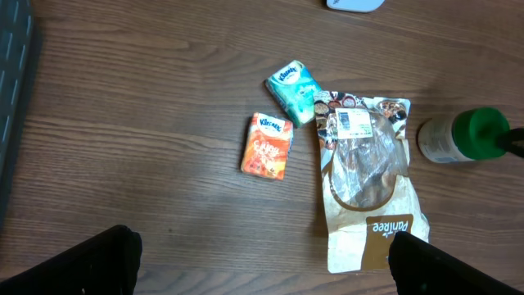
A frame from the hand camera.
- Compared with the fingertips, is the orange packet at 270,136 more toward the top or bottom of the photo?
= Top
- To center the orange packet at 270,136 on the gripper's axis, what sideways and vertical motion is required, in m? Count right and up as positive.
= 0.009, -0.056
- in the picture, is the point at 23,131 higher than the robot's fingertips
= Yep
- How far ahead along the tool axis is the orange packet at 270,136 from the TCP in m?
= 0.223
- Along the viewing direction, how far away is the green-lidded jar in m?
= 0.338
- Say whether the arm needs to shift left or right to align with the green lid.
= right
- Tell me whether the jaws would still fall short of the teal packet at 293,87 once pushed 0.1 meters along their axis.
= Yep
